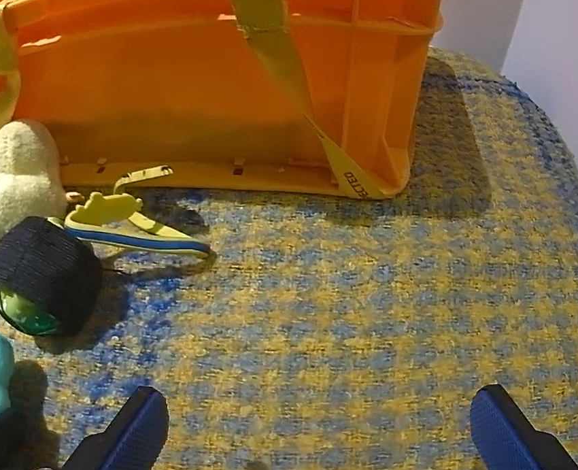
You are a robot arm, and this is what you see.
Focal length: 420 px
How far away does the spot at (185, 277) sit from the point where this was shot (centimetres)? 20.1 cm
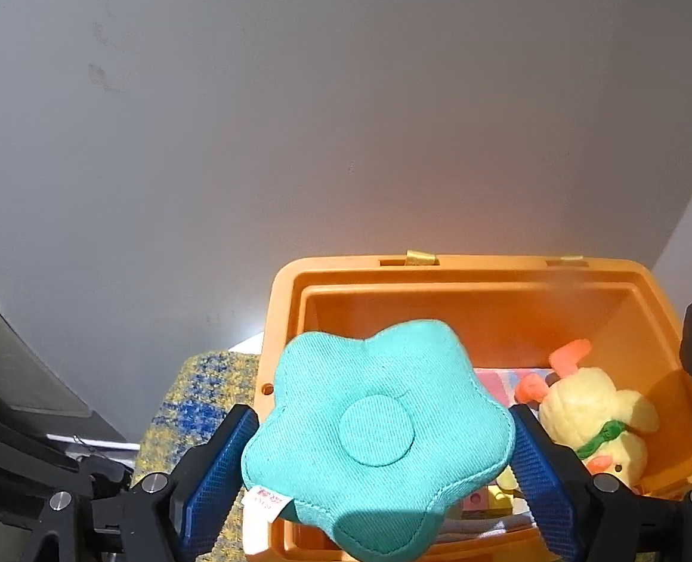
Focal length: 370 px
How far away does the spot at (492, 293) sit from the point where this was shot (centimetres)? 23.4 cm
